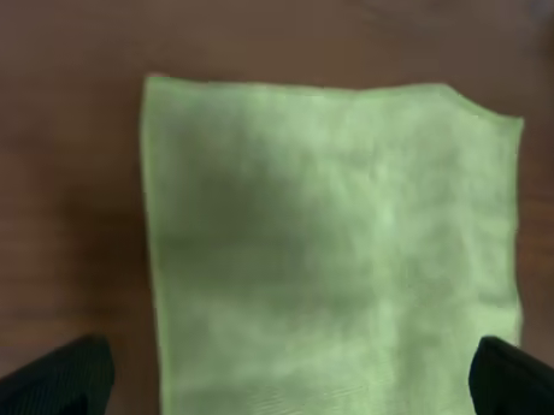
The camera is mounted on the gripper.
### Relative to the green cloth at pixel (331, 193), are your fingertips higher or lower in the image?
Lower.

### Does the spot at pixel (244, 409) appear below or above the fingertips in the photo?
Below.

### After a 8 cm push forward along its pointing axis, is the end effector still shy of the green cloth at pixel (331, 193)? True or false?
True.

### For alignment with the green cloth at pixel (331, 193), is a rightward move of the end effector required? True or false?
True.

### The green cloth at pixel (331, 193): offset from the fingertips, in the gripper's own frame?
Right: 2.9 cm, down: 2.5 cm, forward: 16.3 cm.

